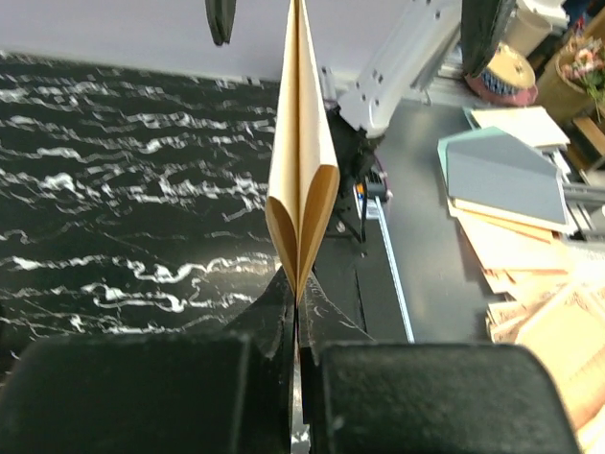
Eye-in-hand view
depth of point (135, 295)
Answer in a sentence.
In this image, the depth of point (135, 295) is roughly 458 mm.

In this image, which is closer: point (488, 246) or point (468, 418)? Answer in a sentence.
Between point (488, 246) and point (468, 418), the one more in the foreground is point (468, 418).

Check which of point (144, 108) and point (266, 269) is farther from the camera. Answer in a sentence.
Seen from the camera, of point (144, 108) and point (266, 269) the further one is point (144, 108).

What distance separates point (41, 242) from point (149, 418)? Answer in a sentence.
The distance separating point (41, 242) and point (149, 418) is roughly 536 mm.

